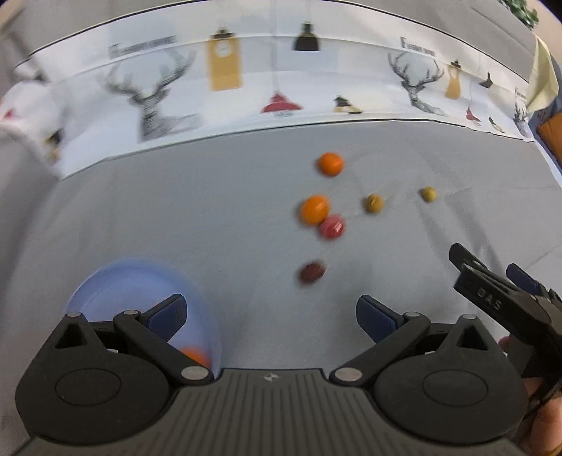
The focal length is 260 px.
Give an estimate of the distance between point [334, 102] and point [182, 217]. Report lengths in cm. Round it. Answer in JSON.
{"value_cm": 39}
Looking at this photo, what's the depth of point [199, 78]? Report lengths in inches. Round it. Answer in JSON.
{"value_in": 17}
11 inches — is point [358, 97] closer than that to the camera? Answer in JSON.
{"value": false}
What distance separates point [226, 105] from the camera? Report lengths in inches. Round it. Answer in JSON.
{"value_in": 18}
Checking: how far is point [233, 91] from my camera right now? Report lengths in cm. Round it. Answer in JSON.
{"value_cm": 45}
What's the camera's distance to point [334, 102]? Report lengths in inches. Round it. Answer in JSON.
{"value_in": 19}
